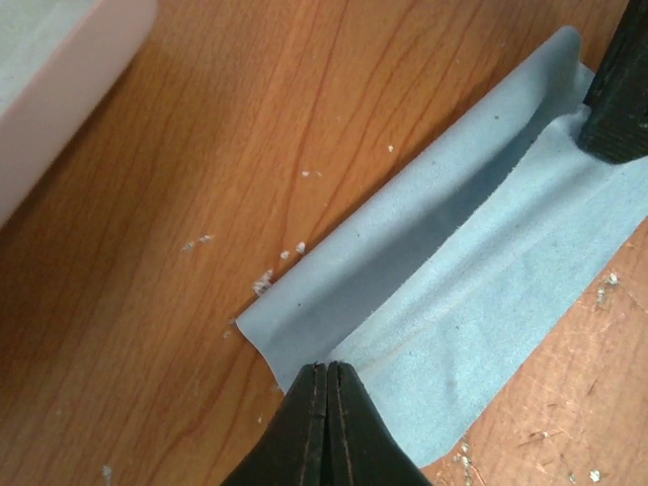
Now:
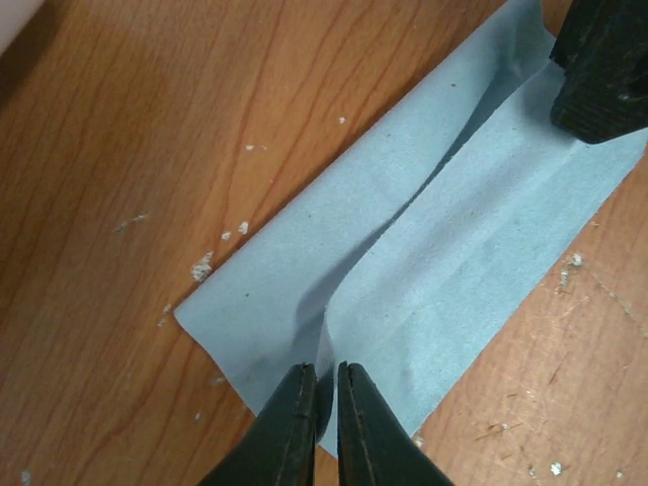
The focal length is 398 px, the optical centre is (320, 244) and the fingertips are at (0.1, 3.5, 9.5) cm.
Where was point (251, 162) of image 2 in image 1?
[307, 187]
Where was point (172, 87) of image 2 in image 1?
[234, 118]
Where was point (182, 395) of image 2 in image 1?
[246, 400]
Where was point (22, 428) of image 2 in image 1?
[103, 428]
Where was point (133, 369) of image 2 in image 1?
[201, 375]
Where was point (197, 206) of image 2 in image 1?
[258, 227]
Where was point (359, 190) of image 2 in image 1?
[405, 213]
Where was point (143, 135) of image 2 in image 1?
[208, 162]
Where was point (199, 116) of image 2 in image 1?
[259, 145]
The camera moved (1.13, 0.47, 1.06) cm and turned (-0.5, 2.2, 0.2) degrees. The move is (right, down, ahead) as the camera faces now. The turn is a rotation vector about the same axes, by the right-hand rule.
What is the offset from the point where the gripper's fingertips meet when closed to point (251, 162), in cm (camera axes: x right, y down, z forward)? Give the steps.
Same point in image 1: (307, 187)
Lens distortion: small
Without the rotation = (307, 187) rotated by (0.5, -2.2, -0.2) degrees = (291, 183)
Disparity in x = 291 − 251 = 40 px
Pixels from centre = 291 − 320 = -29 px
Depth = (focal length × move right − pixels from centre × move ahead) ÷ disparity = (398 × 1.13 − (-29) × 1.06) ÷ 40 = (449.74 − (-30.74)) ÷ 40 = 480.48 ÷ 40 = 12.0 cm
Right of the camera = (x − centre x) × depth ÷ focal length = (251 − 320) × 12.0 ÷ 398 = -2.1 cm
Down from the camera = (y − centre y) × depth ÷ focal length = (162 − 244) × 12.0 ÷ 398 = -2.5 cm
Offset = (right, down, depth) − fingertips = (-2.1, -2.5, 12.0) − (0.1, 3.5, 9.5) = (-2.2, -6.0, 2.5) cm
Is that point where the fingertips would close? no
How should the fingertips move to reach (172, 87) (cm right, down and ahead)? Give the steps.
Same point in image 1: (234, 118)
Lens distortion: small
Without the rotation = (234, 118) rotated by (0.5, -2.2, -0.2) degrees = (217, 113)
Disparity in x = 217 − 172 = 45 px
Pixels from centre = 217 − 320 = -103 px
Depth = (focal length × move right − pixels from centre × move ahead) ÷ disparity = (398 × 1.13 − (-103) × 1.06) ÷ 45 = (449.74 − (-109.18)) ÷ 45 = 558.92 ÷ 45 = 12.4 cm
Right of the camera = (x − centre x) × depth ÷ focal length = (172 − 320) × 12.4 ÷ 398 = -4.6 cm
Down from the camera = (y − centre y) × depth ÷ focal length = (87 − 244) × 12.4 ÷ 398 = -4.9 cm
Offset = (right, down, depth) − fingertips = (-4.6, -4.9, 12.4) − (0.1, 3.5, 9.5) = (-4.7, -8.4, 2.9) cm
Is that point where the fingertips would close? no
